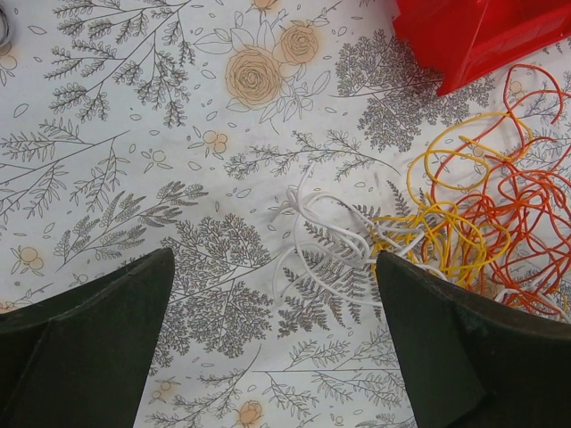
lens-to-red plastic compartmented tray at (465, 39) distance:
0.20m.
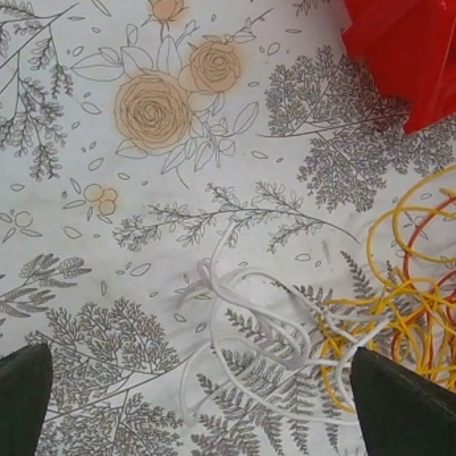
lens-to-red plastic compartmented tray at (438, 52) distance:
0.22m.
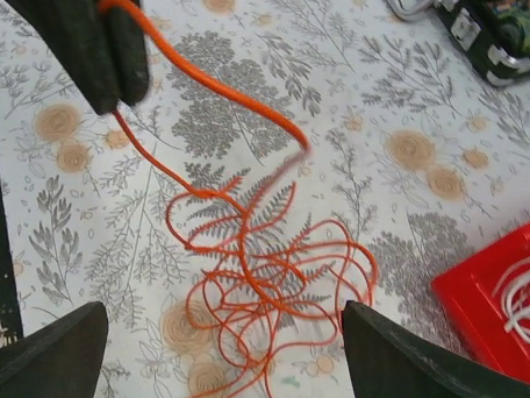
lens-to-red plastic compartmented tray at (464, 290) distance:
0.30m.
